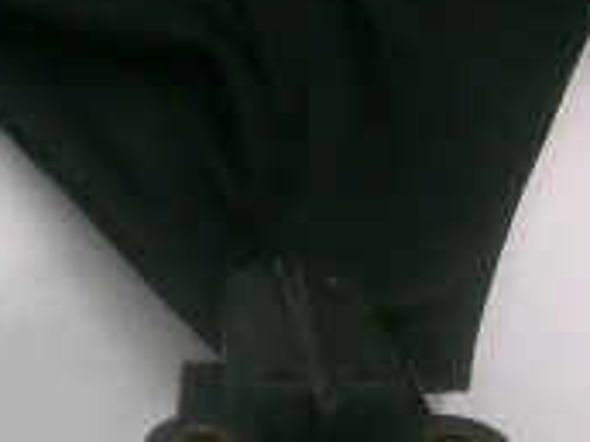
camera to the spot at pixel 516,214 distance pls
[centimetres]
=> 18.1 centimetres
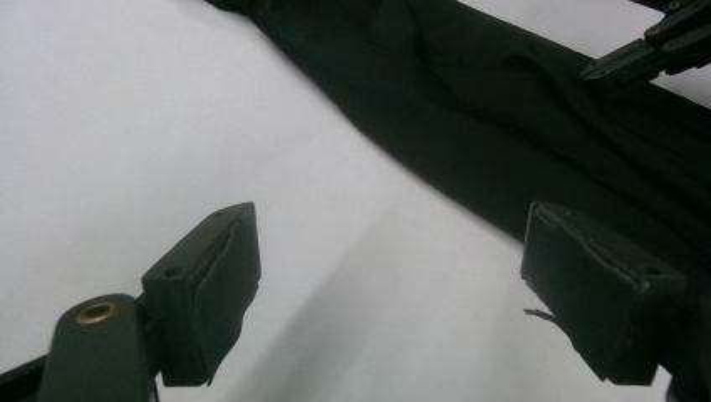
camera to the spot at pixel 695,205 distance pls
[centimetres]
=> 20.9 centimetres
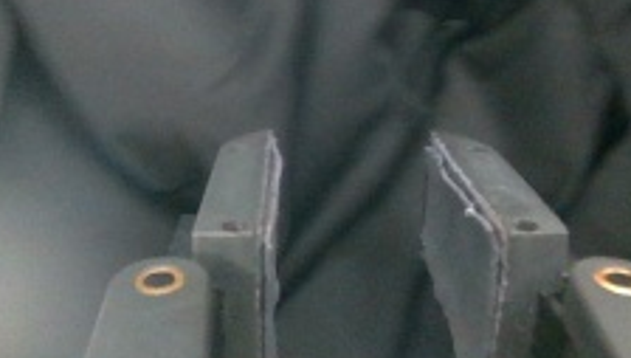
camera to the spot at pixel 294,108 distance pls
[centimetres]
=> 13.1 centimetres
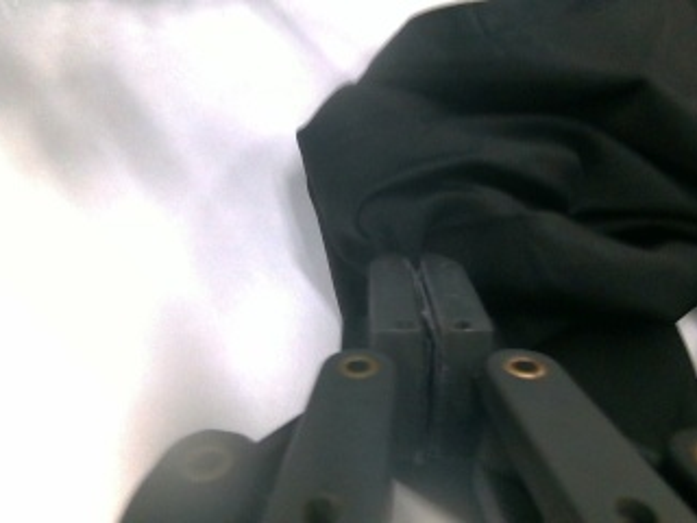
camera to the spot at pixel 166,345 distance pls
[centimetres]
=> 13.2 centimetres
